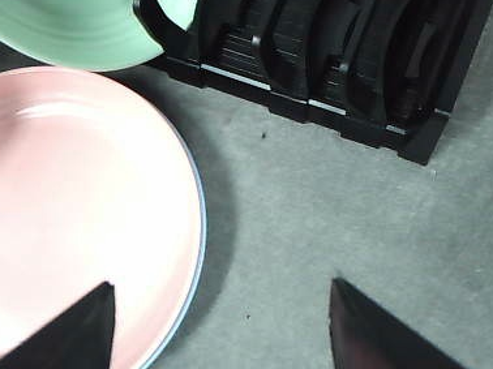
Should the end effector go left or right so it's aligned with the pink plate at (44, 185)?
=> left
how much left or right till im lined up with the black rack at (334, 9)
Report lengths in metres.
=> right 0.069 metres
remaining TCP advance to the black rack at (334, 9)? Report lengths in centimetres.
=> approx. 25.9 centimetres
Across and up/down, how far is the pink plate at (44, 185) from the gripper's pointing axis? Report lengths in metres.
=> left 0.110 metres, down 0.078 metres
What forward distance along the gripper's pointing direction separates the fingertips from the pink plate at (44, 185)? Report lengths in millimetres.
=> approx. 234 millimetres
